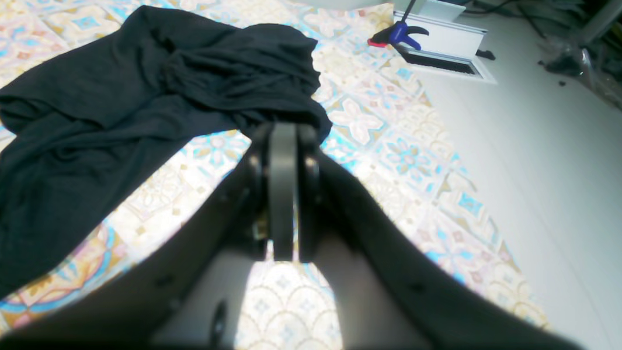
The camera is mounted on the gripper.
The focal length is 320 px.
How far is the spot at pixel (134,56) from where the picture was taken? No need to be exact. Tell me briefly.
Its depth is about 379 millimetres.
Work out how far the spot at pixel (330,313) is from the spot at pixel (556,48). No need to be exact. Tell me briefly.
Roughly 946 millimetres in a straight line.
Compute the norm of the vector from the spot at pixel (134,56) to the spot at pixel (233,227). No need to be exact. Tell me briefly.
399 millimetres or so.
